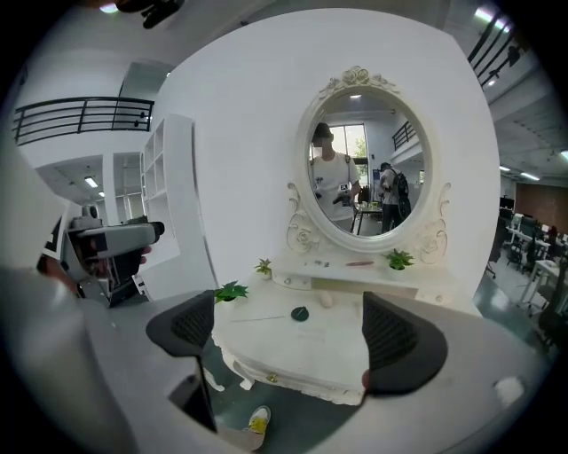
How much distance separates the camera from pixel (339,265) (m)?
0.485 m
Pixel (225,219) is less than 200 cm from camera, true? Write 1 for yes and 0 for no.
1
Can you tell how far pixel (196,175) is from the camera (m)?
1.012 m
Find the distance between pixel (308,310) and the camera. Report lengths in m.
0.396 m
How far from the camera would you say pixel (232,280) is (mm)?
1114 mm
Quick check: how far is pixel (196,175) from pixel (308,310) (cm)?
126.8 cm
